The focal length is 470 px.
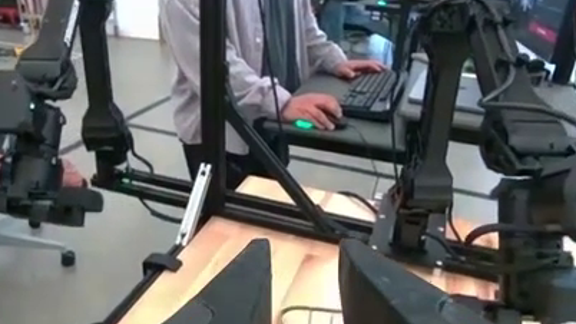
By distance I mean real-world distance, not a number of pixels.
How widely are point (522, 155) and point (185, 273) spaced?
51.0 cm

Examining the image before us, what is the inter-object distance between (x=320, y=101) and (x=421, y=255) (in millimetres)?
506

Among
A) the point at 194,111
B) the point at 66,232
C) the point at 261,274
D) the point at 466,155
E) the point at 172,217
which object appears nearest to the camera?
the point at 261,274

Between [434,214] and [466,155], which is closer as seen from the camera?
[434,214]

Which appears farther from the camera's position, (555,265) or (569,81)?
(569,81)

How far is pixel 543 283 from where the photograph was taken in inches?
16.90

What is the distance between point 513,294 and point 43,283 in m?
1.872

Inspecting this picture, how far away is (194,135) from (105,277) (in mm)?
895

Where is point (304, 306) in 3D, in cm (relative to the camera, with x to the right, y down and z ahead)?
(2.4, 21.3, 68.6)

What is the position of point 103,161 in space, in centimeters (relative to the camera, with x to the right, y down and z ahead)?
(-37.4, -0.1, 93.0)

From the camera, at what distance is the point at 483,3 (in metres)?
0.576

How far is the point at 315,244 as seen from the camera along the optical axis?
0.827 m

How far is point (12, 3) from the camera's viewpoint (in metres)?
5.660

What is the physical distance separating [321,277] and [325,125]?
48.7 centimetres

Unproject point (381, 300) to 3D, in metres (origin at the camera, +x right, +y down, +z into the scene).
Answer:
(0.016, 0.024, 0.079)

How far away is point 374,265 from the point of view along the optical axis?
0.295 feet

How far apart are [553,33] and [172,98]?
986 millimetres

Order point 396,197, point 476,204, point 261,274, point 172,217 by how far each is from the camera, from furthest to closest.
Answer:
1. point 476,204
2. point 172,217
3. point 396,197
4. point 261,274

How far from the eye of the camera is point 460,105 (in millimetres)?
1102

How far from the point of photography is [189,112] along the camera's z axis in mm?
1371

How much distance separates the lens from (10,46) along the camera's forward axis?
16.479 ft

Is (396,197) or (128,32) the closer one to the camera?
(396,197)

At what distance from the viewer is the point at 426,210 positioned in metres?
0.750
